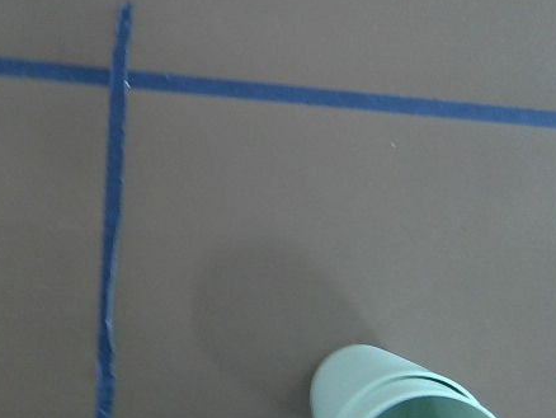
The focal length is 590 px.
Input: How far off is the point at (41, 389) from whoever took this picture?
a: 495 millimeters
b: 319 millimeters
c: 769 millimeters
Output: b
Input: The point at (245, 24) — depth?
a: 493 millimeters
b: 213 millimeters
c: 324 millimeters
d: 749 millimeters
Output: c
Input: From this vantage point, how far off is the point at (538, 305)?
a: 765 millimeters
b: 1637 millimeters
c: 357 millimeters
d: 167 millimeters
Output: c
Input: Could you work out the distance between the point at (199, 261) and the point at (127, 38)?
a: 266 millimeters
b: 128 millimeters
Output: b
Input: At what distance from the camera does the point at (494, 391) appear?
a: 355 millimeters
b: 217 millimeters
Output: a
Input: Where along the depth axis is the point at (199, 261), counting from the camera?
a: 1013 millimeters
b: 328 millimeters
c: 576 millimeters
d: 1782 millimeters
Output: b
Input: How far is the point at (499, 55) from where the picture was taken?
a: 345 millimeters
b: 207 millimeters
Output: a
